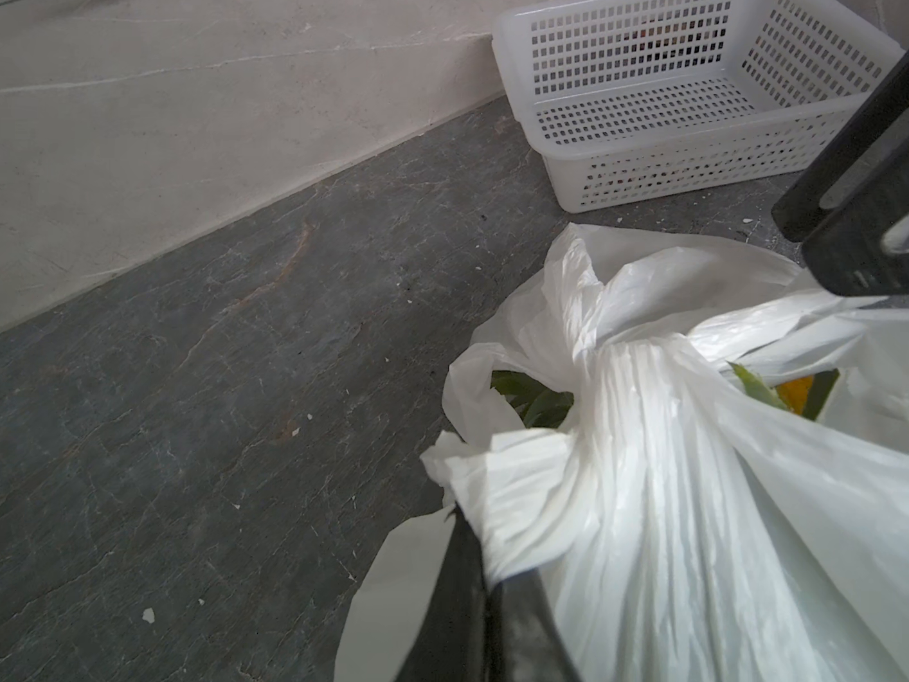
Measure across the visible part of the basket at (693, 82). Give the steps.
Actual size ≈ 34.7 cm
Opposite edges: (514, 116), (897, 44)
Size in pixels = sqrt((897 - 514)^2 + (116 - 44)^2) = 390 px
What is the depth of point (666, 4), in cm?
52.0
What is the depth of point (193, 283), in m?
0.447
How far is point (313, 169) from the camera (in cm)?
52.9
